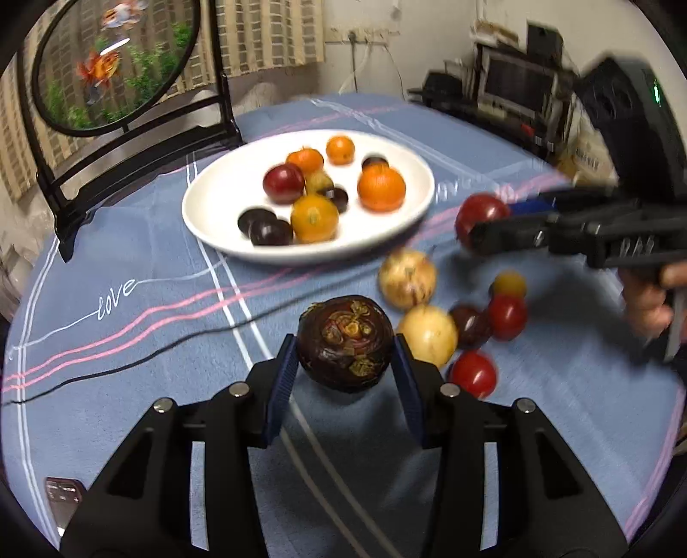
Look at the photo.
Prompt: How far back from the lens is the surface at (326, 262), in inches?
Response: Roughly 7.9 in.

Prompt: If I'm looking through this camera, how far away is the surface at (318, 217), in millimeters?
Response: Close to 182 mm.

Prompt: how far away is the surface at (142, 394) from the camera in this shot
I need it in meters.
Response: Depth: 0.127 m.

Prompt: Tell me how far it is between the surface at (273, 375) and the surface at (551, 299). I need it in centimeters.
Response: Roughly 21.8 cm.

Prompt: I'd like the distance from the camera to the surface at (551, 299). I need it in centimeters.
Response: About 17.1 cm from the camera.

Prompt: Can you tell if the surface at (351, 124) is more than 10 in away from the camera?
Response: Yes.

